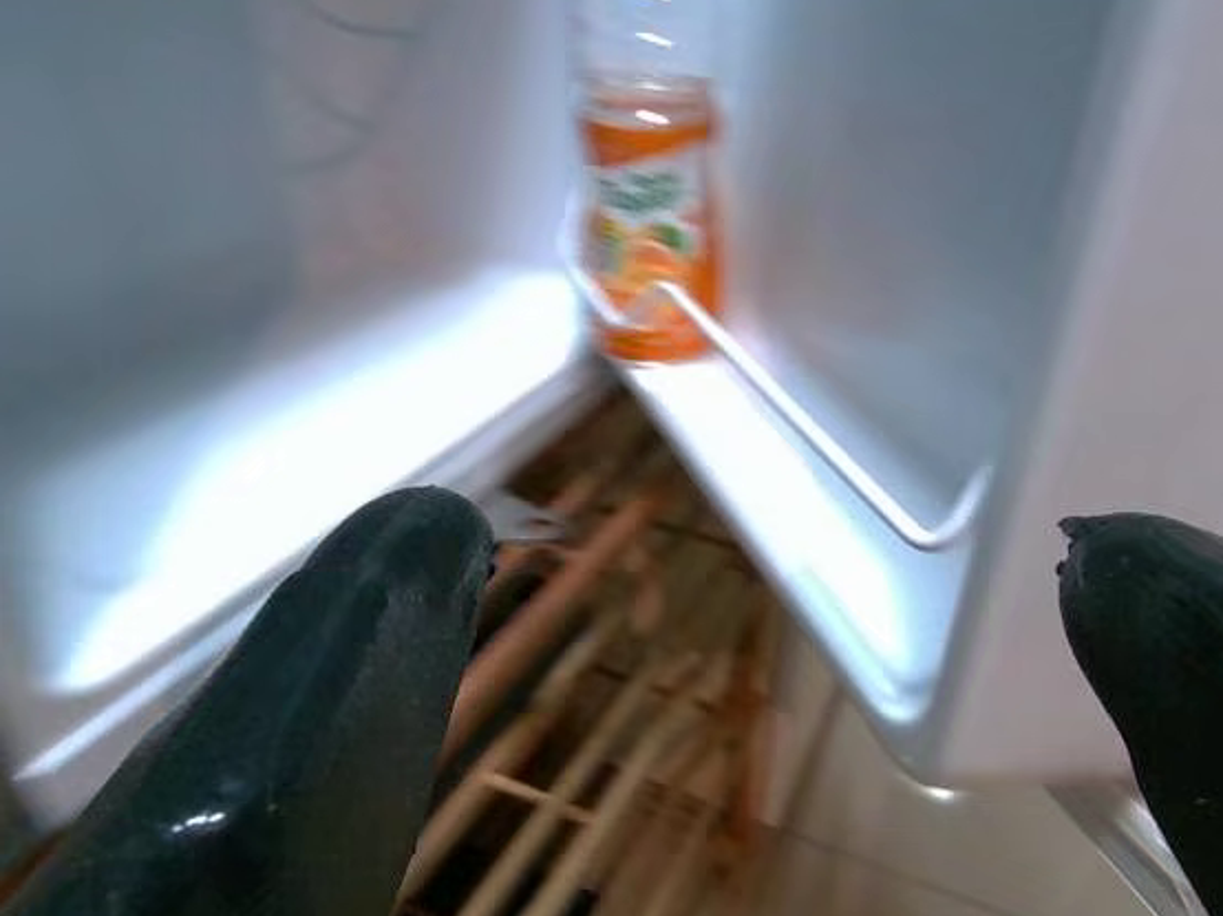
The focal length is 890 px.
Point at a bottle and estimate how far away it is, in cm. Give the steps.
Position in the image: (650, 122)
Opposite edges: (584, 149), (716, 147)
Apparent span = √((716 − 584)² + (149 − 147)²) = 132 px
Actual span ≈ 5.0 cm
Distance = focal length × actual span / apparent span = 890 × 5.0 / 132 = 33.7 cm
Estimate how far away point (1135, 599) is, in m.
0.09
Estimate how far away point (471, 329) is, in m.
0.48
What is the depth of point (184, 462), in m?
0.36
